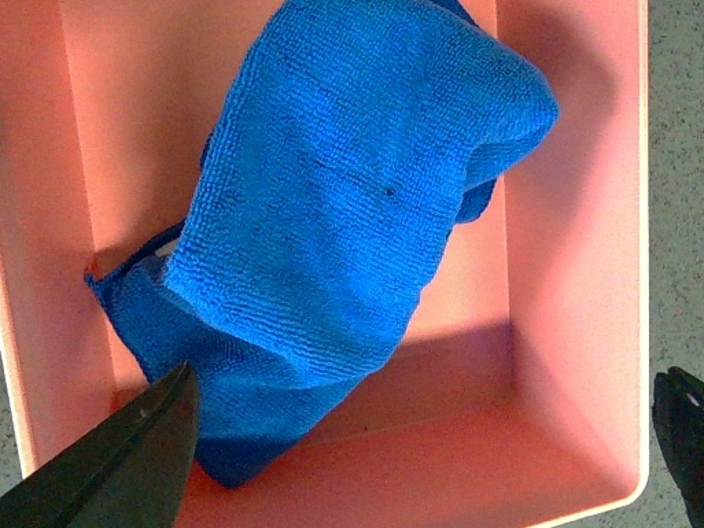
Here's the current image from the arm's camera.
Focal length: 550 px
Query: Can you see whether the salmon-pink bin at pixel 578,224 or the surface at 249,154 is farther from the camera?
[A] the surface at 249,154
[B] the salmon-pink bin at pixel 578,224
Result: [B]
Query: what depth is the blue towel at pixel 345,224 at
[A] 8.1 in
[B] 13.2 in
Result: [A]
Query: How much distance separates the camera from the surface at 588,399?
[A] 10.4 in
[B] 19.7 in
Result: [A]
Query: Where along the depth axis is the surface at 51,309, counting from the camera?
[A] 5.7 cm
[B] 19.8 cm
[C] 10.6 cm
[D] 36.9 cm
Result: [B]
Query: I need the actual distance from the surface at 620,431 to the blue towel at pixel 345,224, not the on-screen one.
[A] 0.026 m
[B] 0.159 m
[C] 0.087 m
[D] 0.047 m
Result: [B]
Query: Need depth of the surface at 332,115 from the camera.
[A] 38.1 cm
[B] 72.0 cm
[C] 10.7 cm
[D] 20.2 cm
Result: [D]
